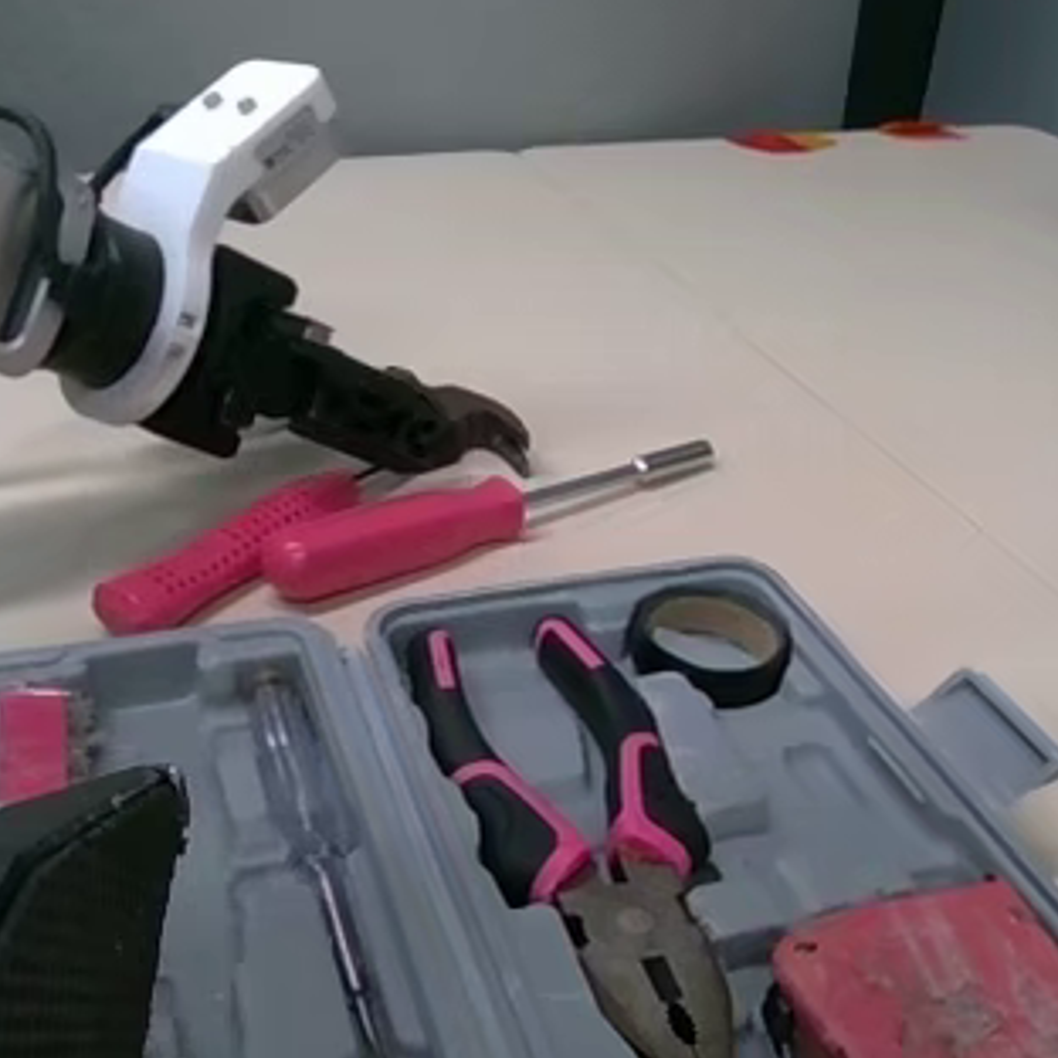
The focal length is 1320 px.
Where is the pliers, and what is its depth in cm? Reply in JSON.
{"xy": [652, 978], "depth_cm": 25.8}
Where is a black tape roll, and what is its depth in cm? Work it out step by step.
Position in the image: (693, 608)
Edges: (635, 607), (784, 675)
Size in the image = √((784 - 635)² + (675 - 607)²) = 164 px
True size ≈ 4.4 cm
Distance from the camera = focal length × true size / size in the image = 1320 × 4.4 / 164 = 35.4 cm
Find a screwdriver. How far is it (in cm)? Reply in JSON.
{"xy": [361, 547], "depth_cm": 39.0}
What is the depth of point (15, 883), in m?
0.075
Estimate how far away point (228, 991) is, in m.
0.258
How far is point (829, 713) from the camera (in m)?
0.339
